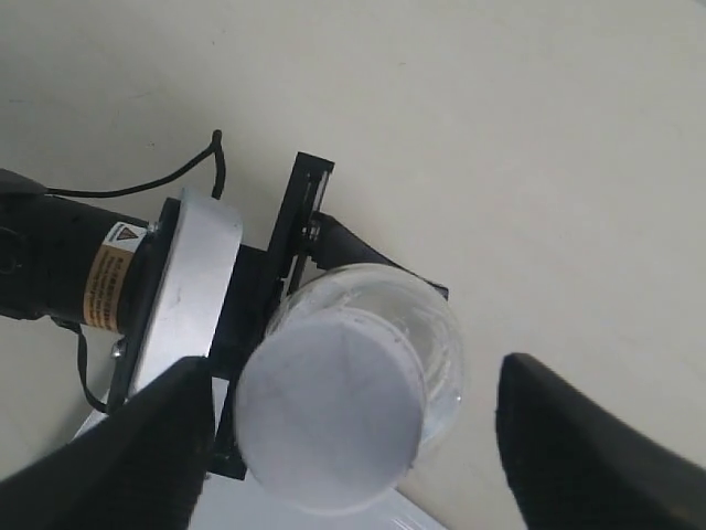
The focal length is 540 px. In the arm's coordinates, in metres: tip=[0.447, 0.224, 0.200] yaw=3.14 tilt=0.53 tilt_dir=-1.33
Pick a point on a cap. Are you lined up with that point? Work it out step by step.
Cap: pixel (331, 411)
Going straight down, the gripper lands at: (358, 396)
Gap right in the picture ≈ -0.004 m
Gap up in the picture ≈ -0.001 m
Picture right, in the arm's axes = (cos(yaw), sin(yaw)) = (cos(3.14), sin(3.14)) = (-1.000, 0.002)
Picture up, in the arm's axes = (-sin(yaw), cos(yaw)) = (-0.002, -1.000)
Move = gap right × picture right + gap up × picture up = -0.004 × (-1.000, 0.002) + (-0.001) × (-0.002, -1.000) = (0.004, 0.001) m
New position = tip + move = (0.447, 0.224) + (0.004, 0.001) = (0.451, 0.225) m
Length of the move = √(0.004² + 0.001²) = 0.004 m
Lined up (within 0.02 m)? 0.004 < 0.02, so yes
